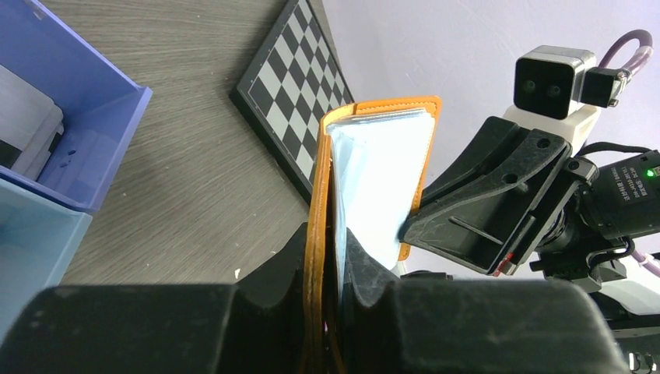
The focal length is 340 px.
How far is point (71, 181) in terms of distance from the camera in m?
0.16

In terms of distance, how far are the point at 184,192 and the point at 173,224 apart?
29 mm

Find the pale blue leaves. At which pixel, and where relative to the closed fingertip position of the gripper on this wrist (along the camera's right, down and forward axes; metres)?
(382, 163), offset (0.028, -0.030, 0.008)

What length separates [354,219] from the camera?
16.2 cm

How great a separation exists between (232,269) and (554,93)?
30.1cm

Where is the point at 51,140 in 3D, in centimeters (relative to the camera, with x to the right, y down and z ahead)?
(-15.4, -2.6, 18.4)

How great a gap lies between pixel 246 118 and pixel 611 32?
0.66 m

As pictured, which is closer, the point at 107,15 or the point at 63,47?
the point at 63,47

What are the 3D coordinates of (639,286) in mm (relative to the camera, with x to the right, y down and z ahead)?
(348, 111, 374)

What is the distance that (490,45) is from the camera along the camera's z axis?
0.65m

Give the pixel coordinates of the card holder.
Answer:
[315, 194]

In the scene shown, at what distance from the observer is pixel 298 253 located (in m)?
0.10

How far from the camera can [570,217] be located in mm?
272

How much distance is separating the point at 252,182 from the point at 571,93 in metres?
0.29

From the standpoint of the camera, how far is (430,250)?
207 mm

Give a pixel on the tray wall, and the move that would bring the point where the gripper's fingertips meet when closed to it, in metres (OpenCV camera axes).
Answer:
(93, 140), offset (-0.118, -0.043, 0.021)

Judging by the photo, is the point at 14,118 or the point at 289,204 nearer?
the point at 14,118

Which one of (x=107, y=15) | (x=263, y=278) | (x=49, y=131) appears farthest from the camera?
(x=107, y=15)

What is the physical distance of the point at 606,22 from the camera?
23.19 inches

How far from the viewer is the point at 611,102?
0.22m
